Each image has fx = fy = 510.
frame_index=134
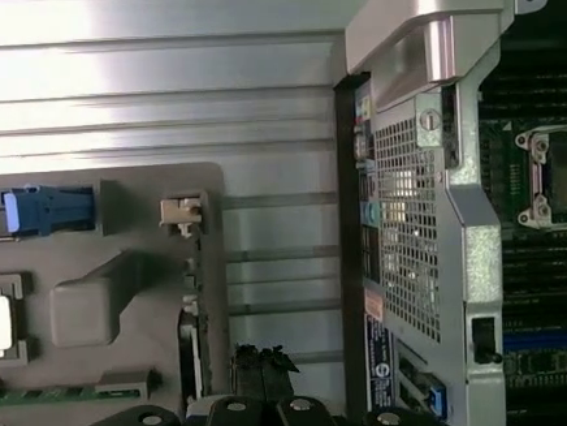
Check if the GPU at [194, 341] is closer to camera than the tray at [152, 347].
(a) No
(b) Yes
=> b
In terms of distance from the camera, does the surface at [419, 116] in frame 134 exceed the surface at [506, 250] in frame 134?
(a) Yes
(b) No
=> b
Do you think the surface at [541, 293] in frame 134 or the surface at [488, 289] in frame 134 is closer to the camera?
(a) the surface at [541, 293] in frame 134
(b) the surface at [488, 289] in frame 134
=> b
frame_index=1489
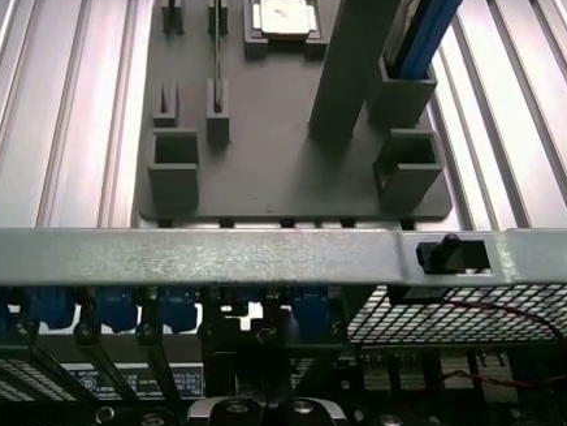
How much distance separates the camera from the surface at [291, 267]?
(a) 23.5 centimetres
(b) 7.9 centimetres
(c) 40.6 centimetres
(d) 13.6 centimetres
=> d
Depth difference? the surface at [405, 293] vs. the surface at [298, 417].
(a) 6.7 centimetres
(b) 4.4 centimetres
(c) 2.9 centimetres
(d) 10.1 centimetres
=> b
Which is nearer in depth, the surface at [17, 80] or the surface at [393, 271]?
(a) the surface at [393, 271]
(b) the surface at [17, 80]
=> a
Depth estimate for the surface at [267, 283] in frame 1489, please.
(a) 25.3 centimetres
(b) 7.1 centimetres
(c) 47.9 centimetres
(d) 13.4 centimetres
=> d
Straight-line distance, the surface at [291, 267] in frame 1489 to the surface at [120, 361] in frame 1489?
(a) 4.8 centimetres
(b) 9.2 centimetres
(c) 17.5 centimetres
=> b
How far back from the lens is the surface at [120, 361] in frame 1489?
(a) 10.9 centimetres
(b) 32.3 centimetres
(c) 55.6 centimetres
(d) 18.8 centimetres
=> d
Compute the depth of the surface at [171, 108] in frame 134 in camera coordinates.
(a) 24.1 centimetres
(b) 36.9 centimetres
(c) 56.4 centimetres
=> b
